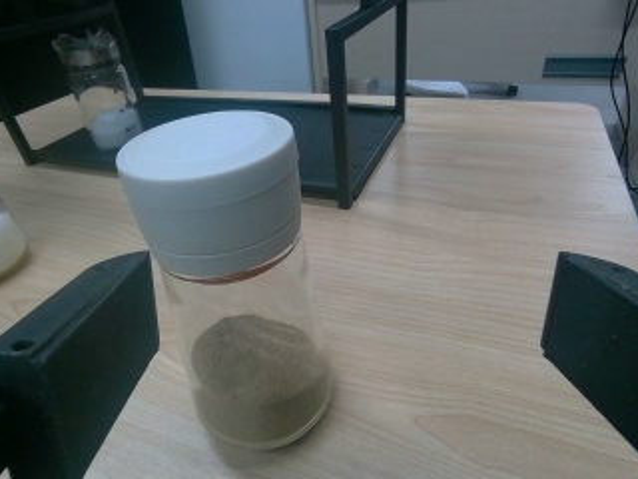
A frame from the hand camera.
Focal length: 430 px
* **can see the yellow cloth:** No
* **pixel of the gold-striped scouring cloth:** No gold-striped scouring cloth in this image
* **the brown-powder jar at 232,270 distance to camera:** 13.2 centimetres
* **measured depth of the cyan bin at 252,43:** Not in this picture
